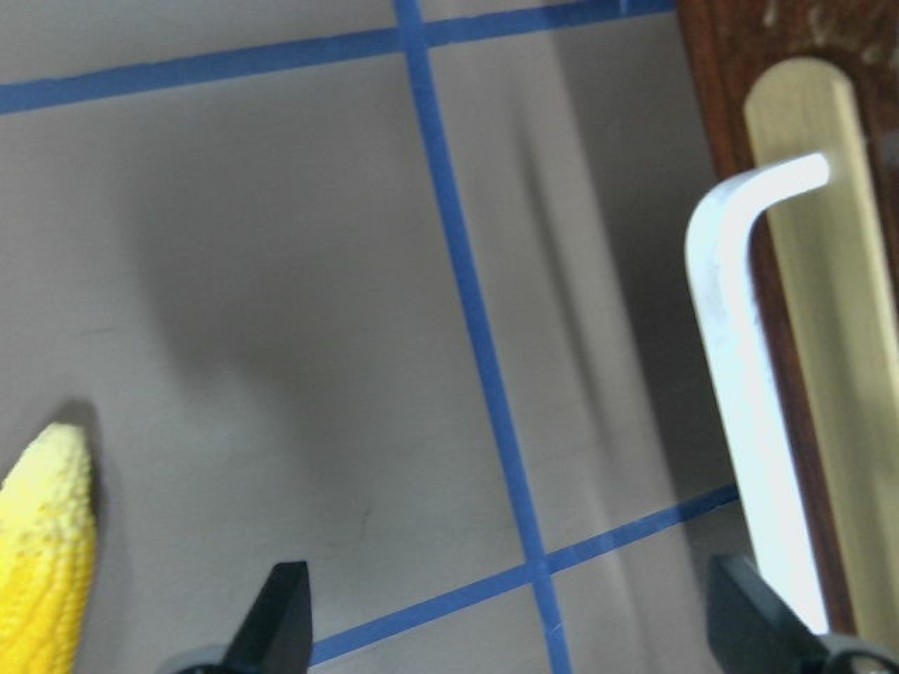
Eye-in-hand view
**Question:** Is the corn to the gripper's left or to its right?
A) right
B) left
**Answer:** B)

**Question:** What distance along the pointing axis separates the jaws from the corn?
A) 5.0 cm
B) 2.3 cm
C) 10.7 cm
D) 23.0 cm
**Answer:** A)

